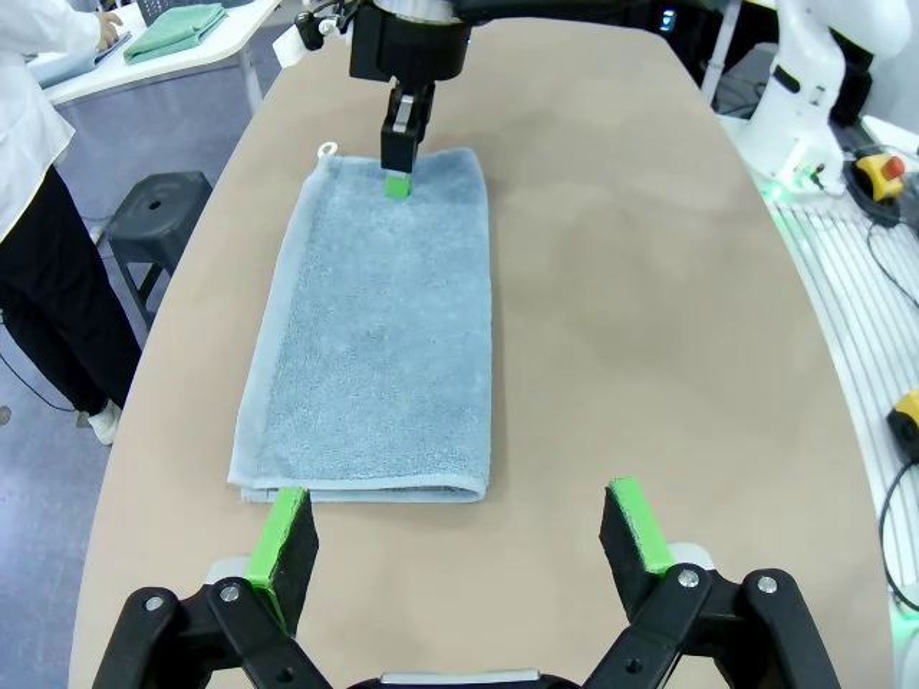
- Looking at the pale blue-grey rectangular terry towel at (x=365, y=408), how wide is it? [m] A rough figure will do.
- 0.18 m
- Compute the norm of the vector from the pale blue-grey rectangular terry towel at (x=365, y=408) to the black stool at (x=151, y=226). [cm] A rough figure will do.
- 112 cm
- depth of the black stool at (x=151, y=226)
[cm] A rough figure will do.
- 114 cm
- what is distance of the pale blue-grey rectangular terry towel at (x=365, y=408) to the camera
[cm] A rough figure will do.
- 36 cm
